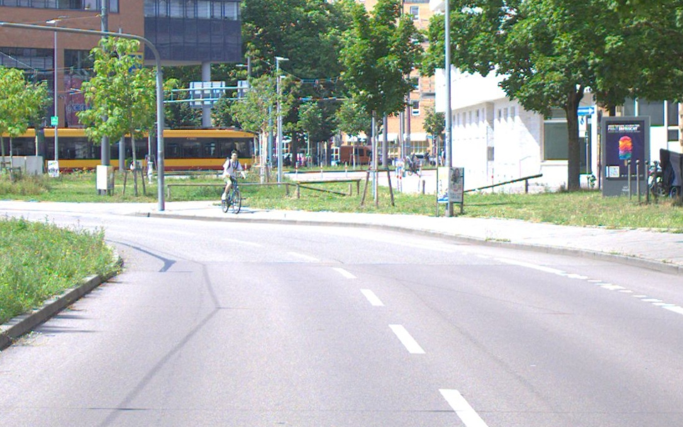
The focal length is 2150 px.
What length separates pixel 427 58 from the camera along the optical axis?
202 ft

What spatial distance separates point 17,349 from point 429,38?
4699 cm

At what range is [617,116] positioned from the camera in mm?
77150

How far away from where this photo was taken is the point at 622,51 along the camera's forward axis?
5686 cm

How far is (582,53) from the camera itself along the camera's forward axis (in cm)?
6347

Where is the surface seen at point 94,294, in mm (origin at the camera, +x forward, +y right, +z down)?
(22755, -2613, 855)

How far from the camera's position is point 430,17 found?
60803 millimetres

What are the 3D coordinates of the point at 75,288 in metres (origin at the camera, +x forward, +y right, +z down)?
(22.11, -2.73, 0.77)

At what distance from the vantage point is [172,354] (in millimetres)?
16100

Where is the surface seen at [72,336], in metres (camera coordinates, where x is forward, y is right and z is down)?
(17.75, -2.22, 1.01)

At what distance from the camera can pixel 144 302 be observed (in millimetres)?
21847

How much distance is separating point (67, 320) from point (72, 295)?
7.91 feet

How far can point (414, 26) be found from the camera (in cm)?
6099

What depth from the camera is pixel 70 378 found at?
1435 centimetres
